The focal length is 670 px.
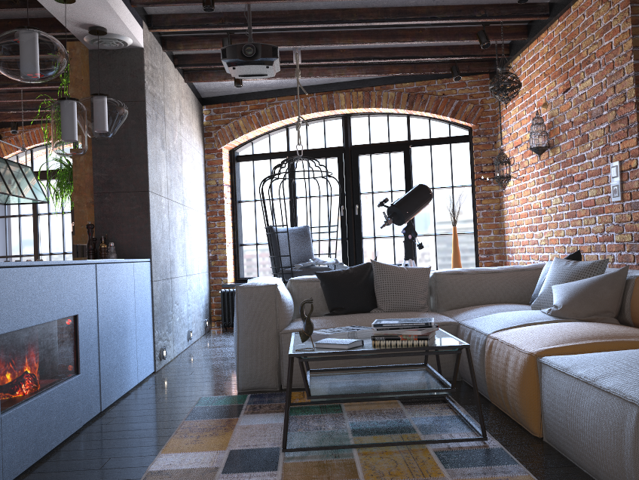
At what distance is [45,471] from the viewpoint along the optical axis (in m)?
2.70

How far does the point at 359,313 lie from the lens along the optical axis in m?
4.62

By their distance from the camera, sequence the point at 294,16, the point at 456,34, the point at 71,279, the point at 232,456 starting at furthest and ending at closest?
1. the point at 456,34
2. the point at 294,16
3. the point at 71,279
4. the point at 232,456

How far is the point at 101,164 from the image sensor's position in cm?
497

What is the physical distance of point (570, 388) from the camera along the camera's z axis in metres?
2.41

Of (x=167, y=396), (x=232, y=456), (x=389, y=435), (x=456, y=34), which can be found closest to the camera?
(x=232, y=456)

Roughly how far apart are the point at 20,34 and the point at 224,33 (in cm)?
266

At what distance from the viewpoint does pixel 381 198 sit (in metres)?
45.3

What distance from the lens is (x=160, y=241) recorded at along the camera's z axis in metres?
5.28

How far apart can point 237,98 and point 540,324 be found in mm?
5301

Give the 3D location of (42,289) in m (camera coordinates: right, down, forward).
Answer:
(-1.20, 0.21, 2.93)

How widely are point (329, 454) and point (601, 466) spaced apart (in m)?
1.03

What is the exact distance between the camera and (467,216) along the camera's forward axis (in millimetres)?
44172

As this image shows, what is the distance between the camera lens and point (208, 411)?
3.57 metres

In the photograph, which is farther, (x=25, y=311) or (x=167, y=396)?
(x=167, y=396)

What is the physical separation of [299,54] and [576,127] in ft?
8.58

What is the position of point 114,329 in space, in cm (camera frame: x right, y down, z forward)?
(-121, 53, 399)

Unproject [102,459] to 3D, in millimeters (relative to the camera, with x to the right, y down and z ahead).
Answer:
(-907, 917, 2826)

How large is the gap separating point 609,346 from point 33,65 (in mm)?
2962

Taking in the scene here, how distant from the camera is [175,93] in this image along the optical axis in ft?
20.3

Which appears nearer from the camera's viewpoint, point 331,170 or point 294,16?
point 294,16

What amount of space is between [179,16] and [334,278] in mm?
2380
